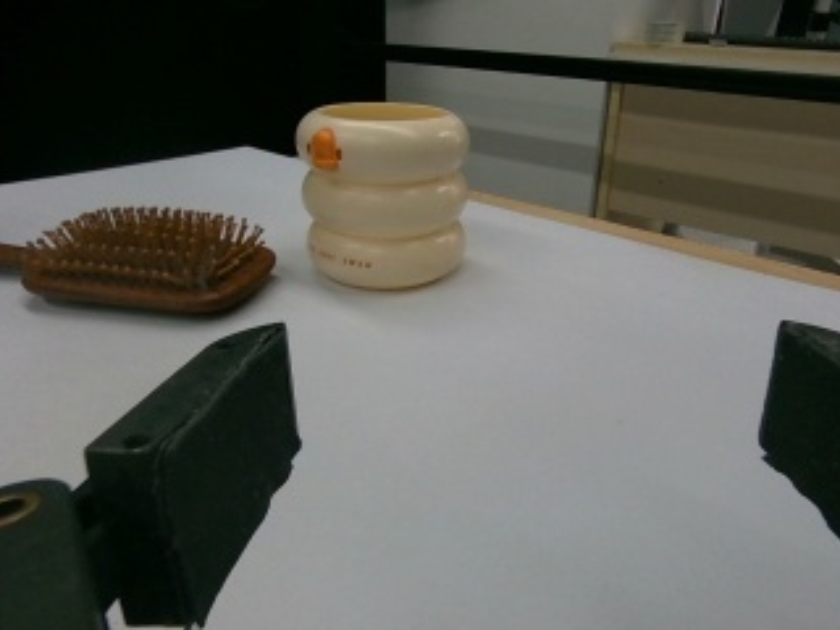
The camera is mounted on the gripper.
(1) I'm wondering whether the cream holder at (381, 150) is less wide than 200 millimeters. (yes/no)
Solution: Yes
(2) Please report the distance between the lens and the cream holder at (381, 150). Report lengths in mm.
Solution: ~310 millimeters
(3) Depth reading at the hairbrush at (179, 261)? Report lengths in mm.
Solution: ~315 millimeters
